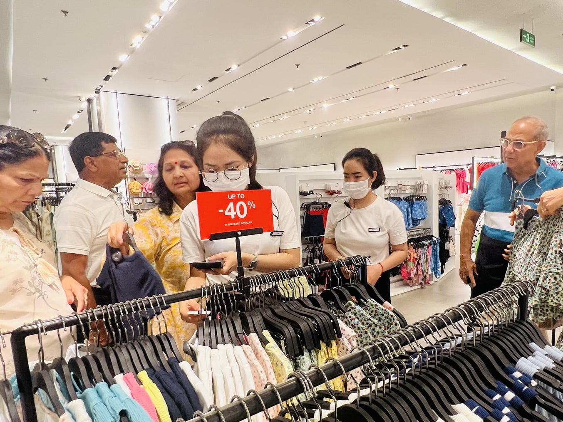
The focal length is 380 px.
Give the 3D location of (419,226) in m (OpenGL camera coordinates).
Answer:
(2.32, -0.27, -6.16)

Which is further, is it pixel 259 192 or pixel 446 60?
pixel 446 60

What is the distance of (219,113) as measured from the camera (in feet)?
36.3

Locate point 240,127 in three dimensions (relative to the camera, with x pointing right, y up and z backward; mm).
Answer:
(-170, 359, -1717)

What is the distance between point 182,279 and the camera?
2.25m

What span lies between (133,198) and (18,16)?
7.98ft

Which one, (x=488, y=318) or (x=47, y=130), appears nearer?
(x=488, y=318)

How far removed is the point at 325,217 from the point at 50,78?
5.45 m

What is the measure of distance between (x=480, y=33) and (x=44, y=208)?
640 centimetres

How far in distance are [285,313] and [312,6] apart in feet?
14.0

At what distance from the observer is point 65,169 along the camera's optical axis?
1045 cm

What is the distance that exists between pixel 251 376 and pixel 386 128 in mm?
13197

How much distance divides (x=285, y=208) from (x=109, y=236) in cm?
76

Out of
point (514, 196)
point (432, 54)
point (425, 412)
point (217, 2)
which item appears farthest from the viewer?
point (432, 54)

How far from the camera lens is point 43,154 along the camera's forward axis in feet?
4.93

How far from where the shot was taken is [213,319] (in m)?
1.34

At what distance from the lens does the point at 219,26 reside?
17.1 ft

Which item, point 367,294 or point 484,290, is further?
point 484,290

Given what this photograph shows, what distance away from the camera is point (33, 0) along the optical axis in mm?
4413

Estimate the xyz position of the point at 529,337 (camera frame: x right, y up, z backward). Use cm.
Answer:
(79, -40, -112)

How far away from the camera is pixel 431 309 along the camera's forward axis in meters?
4.76

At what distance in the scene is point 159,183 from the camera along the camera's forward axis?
94.4 inches

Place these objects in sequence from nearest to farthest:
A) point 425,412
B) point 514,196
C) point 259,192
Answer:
point 425,412 < point 259,192 < point 514,196
